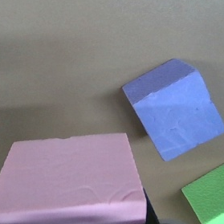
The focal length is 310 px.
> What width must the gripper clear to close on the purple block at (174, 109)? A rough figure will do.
approximately 0.06 m
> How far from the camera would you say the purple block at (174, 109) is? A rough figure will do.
approximately 0.25 m
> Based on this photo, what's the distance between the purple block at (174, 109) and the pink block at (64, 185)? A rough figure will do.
approximately 0.15 m
